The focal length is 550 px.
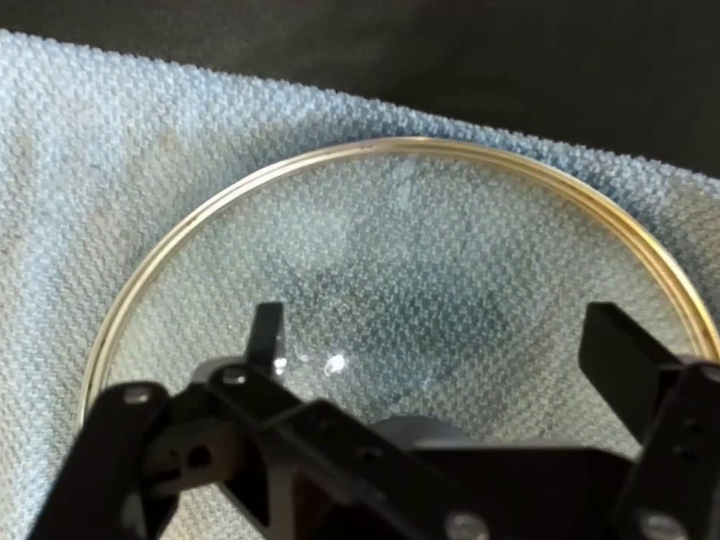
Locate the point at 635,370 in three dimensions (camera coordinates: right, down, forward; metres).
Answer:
(0.066, 0.024, 0.137)

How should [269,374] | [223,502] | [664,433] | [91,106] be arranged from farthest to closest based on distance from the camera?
[223,502] > [91,106] > [269,374] > [664,433]

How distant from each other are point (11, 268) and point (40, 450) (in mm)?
78

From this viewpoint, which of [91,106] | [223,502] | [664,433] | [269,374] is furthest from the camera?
[223,502]

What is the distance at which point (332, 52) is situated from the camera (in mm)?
208

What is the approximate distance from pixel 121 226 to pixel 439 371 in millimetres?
139

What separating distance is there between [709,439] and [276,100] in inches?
6.69

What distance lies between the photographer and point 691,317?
0.218 meters

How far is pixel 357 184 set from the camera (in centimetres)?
21.2

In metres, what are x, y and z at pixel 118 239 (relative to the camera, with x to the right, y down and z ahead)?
(-0.096, -0.012, 0.214)

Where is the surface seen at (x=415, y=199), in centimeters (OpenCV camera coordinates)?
(2.1, -2.7, 21.3)

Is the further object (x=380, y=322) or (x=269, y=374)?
(x=380, y=322)

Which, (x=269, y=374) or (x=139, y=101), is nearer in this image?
(x=269, y=374)

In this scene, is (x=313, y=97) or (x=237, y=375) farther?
(x=313, y=97)

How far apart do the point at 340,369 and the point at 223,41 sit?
13.6 centimetres

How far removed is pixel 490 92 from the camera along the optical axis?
21.1 cm

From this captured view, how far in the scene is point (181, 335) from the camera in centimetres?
22.1

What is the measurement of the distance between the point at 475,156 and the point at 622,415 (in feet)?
0.346

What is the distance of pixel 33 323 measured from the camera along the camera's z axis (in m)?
0.217

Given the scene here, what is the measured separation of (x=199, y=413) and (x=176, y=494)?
19 mm

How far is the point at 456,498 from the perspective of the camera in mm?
75

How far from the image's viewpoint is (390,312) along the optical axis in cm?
22.0

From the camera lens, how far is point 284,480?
0.312ft
